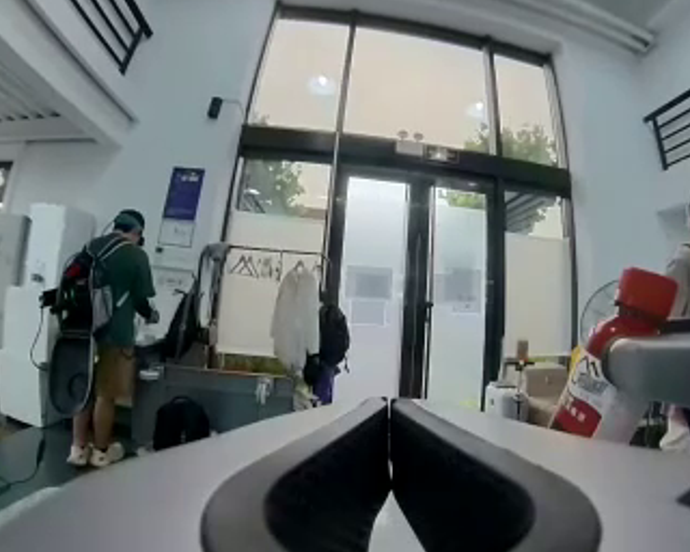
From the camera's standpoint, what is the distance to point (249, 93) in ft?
9.47

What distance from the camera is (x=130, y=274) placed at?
1.81 metres

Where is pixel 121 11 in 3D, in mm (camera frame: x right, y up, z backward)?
(-2185, 2369, -2214)

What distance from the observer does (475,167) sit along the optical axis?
117.89 inches

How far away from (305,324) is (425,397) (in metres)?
1.34

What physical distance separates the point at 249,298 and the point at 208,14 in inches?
118.66

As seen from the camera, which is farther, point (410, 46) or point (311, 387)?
point (410, 46)

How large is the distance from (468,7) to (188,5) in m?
3.21

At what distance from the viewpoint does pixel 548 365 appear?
2502mm

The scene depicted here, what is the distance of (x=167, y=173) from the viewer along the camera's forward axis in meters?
2.59

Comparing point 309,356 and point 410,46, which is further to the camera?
point 410,46

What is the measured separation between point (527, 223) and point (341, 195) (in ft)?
6.43

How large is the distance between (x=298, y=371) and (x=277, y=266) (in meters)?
0.85

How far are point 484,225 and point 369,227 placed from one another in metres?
1.16

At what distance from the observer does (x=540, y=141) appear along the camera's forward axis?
10.367 ft

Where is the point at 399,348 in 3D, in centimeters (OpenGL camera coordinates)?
(48.7, -66.0, -290.3)

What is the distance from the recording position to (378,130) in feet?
10.02

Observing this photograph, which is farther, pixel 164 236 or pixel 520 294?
pixel 520 294

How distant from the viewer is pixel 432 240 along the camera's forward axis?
299.0 centimetres

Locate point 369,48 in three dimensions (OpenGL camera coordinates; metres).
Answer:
(0.223, 2.564, -3.163)

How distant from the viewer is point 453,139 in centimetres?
308.8
